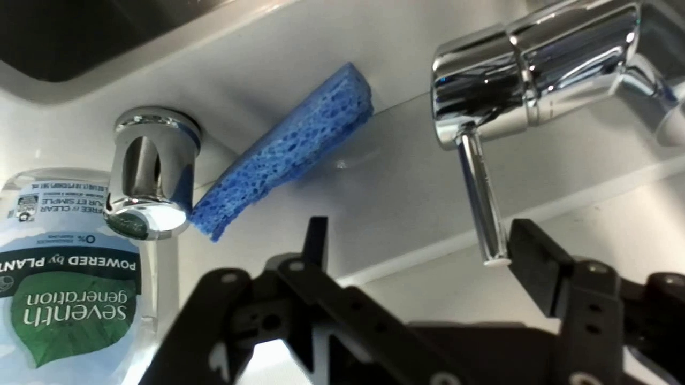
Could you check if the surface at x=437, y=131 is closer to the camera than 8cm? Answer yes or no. No.
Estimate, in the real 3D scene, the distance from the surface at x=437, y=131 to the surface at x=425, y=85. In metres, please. Approximately 0.090m.
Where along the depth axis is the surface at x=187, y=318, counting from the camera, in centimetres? Approximately 9.4cm.
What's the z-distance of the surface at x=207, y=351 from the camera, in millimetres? Approximately 84mm.
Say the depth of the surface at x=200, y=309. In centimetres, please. Approximately 9.7cm.
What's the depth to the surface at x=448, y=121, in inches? Approximately 6.6in.
